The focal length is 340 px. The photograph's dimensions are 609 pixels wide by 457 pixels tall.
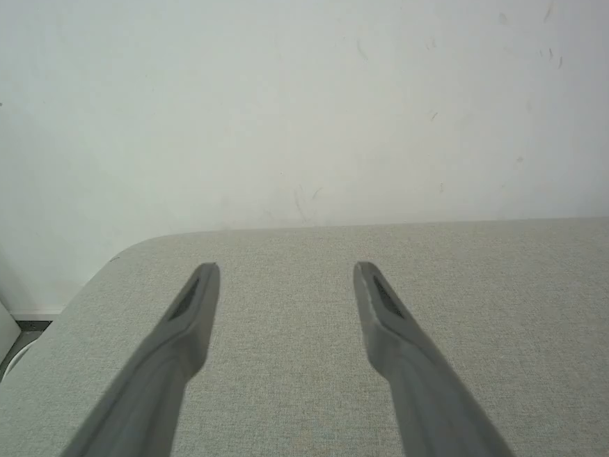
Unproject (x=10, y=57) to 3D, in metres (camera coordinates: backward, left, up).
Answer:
(-0.547, 0.503, 0.293)

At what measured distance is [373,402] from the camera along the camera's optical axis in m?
0.255

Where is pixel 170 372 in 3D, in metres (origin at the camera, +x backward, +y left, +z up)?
(-0.069, 0.027, -0.029)

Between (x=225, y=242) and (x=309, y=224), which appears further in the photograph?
(x=309, y=224)

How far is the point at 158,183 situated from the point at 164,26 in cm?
28.0

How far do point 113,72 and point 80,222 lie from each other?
1.147 feet

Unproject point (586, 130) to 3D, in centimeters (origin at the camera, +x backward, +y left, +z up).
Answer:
(-54.6, -46.1, 16.0)

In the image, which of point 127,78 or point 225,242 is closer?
point 225,242

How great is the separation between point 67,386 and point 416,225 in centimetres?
43.9

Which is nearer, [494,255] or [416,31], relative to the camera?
[494,255]

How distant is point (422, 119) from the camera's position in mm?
556

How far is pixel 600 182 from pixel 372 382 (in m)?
0.604

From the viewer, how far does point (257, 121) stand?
1.900 feet

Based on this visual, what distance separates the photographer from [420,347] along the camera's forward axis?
0.071 m

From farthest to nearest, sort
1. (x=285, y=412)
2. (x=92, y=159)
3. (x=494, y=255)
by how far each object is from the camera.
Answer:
(x=92, y=159), (x=494, y=255), (x=285, y=412)

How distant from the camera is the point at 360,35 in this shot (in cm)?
49.7

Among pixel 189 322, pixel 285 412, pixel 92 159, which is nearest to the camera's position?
pixel 189 322

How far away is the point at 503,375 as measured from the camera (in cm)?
25.8

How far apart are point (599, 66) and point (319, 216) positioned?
0.503 meters

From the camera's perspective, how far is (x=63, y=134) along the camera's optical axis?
618 millimetres

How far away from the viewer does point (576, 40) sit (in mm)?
479

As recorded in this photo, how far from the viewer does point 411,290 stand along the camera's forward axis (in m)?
0.349

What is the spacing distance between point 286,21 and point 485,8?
0.928 ft
